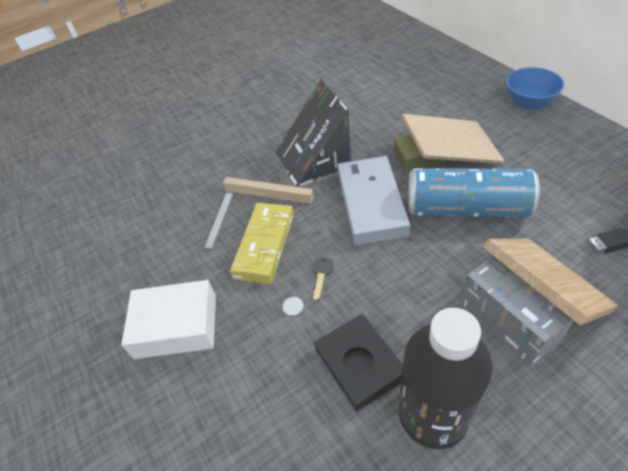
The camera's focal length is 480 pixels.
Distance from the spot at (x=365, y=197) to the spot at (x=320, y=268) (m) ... 0.103
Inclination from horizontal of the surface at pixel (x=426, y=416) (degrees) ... 90
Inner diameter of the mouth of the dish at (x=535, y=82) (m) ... 0.069
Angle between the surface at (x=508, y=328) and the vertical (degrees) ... 0
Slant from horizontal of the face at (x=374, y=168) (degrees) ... 0
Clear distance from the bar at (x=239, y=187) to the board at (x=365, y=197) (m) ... 0.037
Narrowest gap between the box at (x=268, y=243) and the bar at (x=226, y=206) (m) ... 0.038
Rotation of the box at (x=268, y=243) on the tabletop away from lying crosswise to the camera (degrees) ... 78
